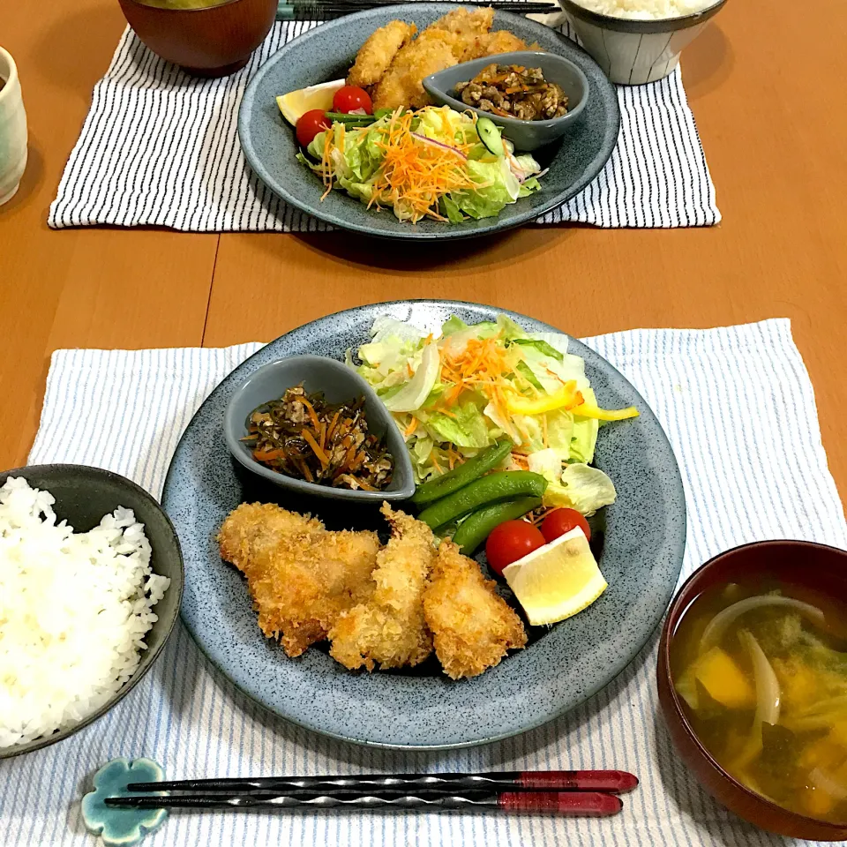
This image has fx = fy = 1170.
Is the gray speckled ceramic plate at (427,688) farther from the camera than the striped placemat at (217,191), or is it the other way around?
the striped placemat
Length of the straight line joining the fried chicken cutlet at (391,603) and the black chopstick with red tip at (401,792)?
around 8.1 cm
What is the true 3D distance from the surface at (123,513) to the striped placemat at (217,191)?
around 31.3 cm
